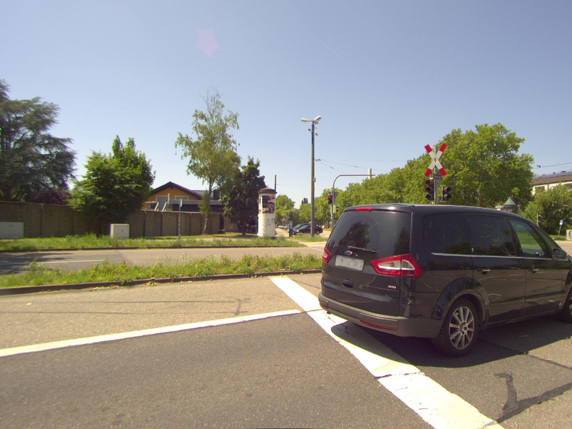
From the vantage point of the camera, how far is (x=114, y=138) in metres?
27.2

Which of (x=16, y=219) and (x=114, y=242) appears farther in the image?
(x=16, y=219)

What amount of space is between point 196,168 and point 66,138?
85.9ft

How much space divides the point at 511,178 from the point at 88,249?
54.1m

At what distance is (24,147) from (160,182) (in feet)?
57.0

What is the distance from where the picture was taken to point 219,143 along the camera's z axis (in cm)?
3522

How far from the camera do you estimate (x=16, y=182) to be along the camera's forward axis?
135ft

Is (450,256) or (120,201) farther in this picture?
(120,201)

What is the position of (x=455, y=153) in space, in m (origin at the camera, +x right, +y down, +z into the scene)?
(24.63, -8.55, 51.07)

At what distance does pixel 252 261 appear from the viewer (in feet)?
31.7

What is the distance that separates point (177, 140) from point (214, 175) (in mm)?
4911

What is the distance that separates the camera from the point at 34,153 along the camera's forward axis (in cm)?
4484

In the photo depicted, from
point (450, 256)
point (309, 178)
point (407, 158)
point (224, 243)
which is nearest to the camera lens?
point (450, 256)

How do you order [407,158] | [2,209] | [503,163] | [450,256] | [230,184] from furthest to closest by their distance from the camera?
[407,158] > [503,163] > [230,184] > [2,209] > [450,256]

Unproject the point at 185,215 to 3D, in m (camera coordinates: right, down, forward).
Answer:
(-10.40, 0.07, 36.52)

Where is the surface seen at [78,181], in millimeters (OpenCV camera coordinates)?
(-15290, -2312, 26052)

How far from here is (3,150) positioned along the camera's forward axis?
41.1 m

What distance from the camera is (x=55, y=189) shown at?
42.1 m

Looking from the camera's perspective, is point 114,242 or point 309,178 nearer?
point 114,242

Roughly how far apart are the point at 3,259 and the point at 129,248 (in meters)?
4.41

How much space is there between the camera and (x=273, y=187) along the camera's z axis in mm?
30100

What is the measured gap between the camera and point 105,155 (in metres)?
26.2

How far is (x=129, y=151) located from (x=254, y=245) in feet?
50.7
